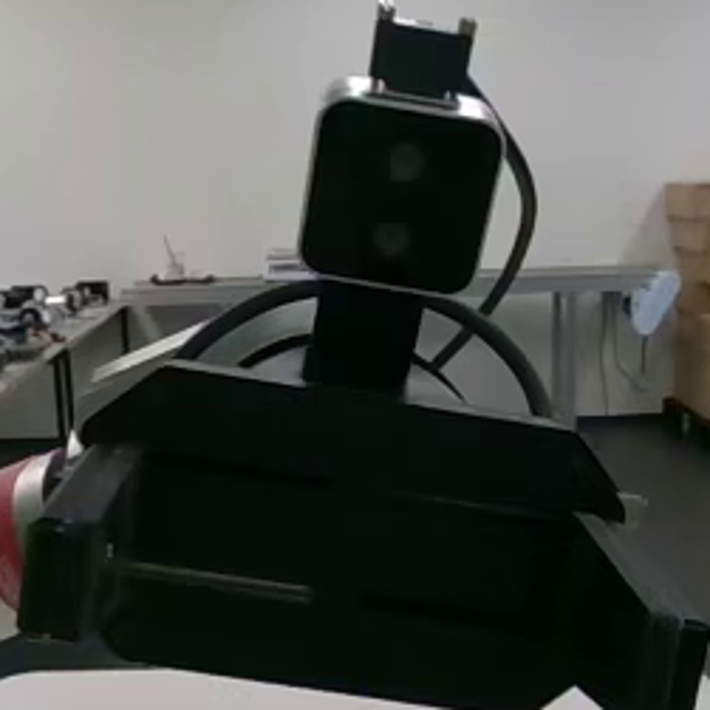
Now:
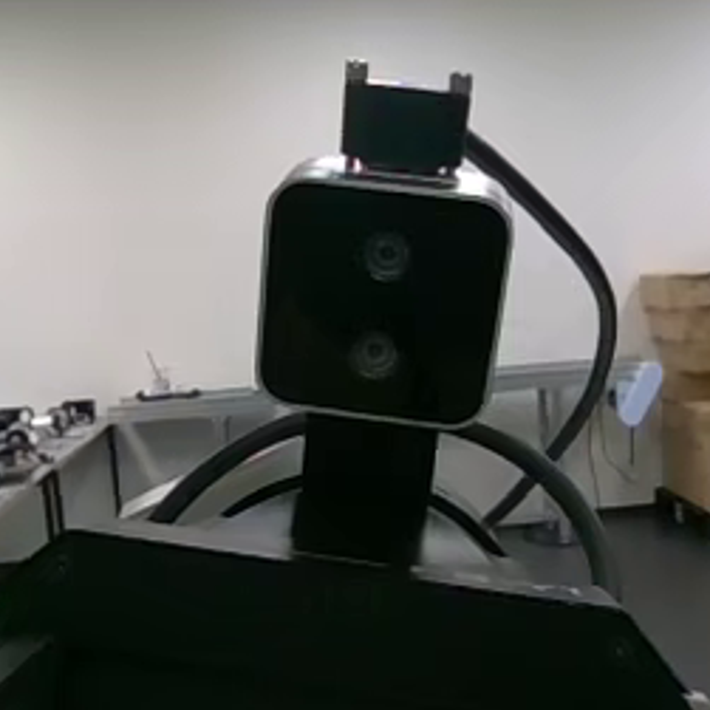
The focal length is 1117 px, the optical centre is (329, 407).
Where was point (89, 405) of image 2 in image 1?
[102, 287]
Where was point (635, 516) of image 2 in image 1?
[641, 424]
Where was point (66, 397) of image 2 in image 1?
[80, 277]
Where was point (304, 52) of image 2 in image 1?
out of view
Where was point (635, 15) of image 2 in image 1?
out of view
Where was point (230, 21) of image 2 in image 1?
out of view
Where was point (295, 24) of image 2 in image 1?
out of view
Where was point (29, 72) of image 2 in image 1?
out of view
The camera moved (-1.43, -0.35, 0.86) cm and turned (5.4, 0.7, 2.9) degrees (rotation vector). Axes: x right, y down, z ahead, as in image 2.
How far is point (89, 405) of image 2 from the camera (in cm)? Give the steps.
In image 1: (102, 287)
Lens distortion: small
Corrected for the turn = (102, 287) rotated by (-5.4, -0.7, -2.9) degrees = (86, 404)
Disparity in x = 86 - 89 = -3 px, too small to triangulate
Depth ≈ 481.1 cm
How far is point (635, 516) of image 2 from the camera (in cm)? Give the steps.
In image 1: (641, 424)
Lens distortion: small
Corrected for the turn = (641, 424) rotated by (-5.4, -0.7, -2.9) degrees = (631, 514)
Disparity in x = 631 - 635 = -4 px, too small to triangulate
Depth ≈ 486.4 cm
